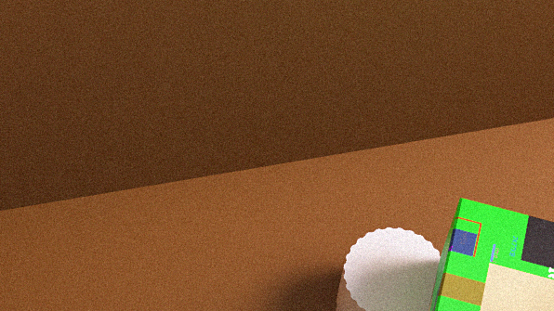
Question: Could you tell me how far apart point (324, 169) and the cap @ (387, 290) really are, in centimeters?
Answer: around 7.1 centimetres

Question: Give me the depth of point (509, 309). [centimeters]
Answer: around 37.5 centimetres

Question: How long would a straight line from point (390, 25) to point (509, 309) be, in centimeters?
Answer: around 10.1 centimetres

Question: the depth at point (333, 85), in centimeters?
Answer: around 43.7 centimetres

